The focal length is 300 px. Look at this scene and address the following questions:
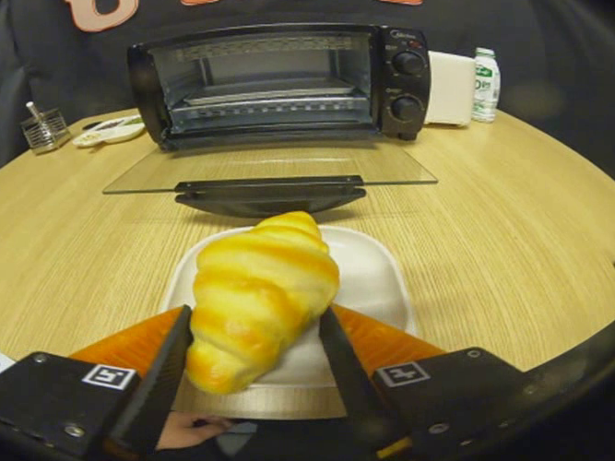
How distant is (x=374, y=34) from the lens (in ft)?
0.92

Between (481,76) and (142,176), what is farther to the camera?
(481,76)

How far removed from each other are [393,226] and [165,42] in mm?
348

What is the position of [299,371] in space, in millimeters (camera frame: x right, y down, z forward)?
(-1, 84, 141)

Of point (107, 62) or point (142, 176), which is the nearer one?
point (142, 176)

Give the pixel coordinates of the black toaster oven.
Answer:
(282, 85)

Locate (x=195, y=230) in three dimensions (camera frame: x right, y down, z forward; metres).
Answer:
(-0.095, 0.000, 0.245)

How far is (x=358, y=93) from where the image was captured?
375mm

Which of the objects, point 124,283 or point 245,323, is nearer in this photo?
point 245,323

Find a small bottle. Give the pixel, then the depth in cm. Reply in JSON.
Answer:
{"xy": [484, 84], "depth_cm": 44.5}

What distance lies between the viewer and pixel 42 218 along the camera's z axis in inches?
10.29

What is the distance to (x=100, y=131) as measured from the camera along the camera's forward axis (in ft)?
1.59

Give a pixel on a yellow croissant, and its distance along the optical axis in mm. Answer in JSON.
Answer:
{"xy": [258, 299], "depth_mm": 119}

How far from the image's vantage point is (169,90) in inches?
13.18

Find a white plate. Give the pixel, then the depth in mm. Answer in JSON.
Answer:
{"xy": [374, 275], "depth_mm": 200}

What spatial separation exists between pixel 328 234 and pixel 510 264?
0.517 feet

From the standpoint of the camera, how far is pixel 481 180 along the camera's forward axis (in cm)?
31.7

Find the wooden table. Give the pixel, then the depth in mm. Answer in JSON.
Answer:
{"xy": [29, 252], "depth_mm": 213}

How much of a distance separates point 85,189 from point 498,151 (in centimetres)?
60.4

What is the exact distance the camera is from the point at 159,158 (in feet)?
1.25

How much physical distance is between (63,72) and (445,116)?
1132 mm

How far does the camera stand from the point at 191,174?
343 millimetres

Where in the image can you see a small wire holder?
(45, 129)
